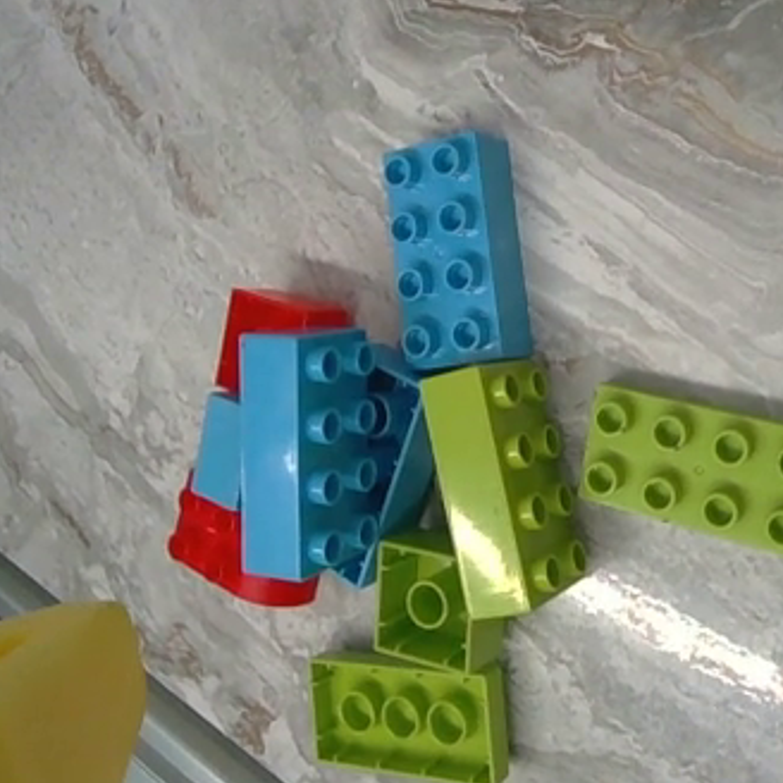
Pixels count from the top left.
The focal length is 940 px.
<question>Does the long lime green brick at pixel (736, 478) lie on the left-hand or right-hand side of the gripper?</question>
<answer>right</answer>
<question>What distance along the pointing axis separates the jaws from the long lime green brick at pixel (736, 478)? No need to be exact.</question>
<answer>roughly 0.12 metres</answer>
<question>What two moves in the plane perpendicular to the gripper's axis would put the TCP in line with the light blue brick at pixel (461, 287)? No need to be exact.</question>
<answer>left 0.02 metres, then down 0.04 metres</answer>
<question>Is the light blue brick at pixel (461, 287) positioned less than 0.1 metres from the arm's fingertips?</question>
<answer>no</answer>
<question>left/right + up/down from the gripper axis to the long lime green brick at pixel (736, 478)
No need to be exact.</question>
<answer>right 0.05 metres, then down 0.07 metres</answer>
